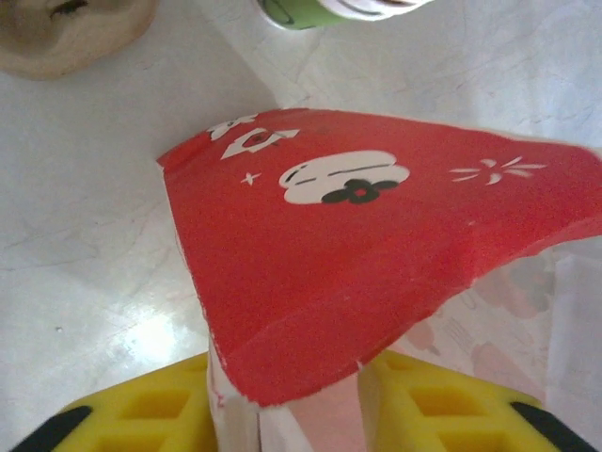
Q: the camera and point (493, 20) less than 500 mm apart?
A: yes
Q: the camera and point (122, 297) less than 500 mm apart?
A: yes
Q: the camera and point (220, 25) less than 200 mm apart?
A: no
